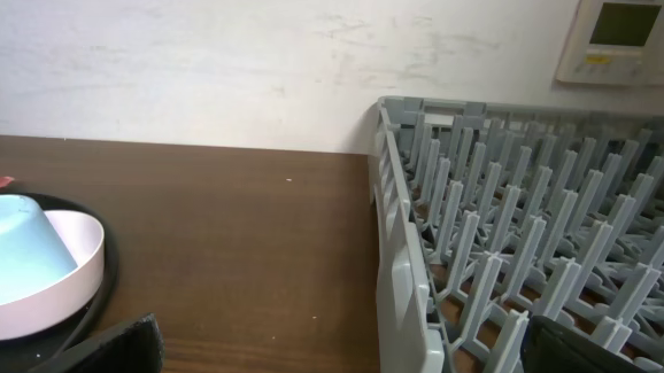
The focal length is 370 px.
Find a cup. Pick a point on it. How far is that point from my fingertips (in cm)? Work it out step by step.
Where the fingertips would meet: pixel (335, 332), depth ~ 9.5 cm
Cup: pixel (22, 258), depth ~ 26.5 cm
Forward = object depth - fingertip depth = 26.5 - 9.5 = 17.0 cm
Right of the fingertips ~ -22.5 cm
Down from the fingertips ~ 1.0 cm
Total distance = sqrt(forward**2 + right**2 + down**2) = sqrt(17.0**2 + (-22.5)**2 + 1.0**2) = 28.2 cm
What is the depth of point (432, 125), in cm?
56.6
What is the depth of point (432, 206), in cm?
41.0
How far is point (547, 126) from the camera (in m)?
0.553
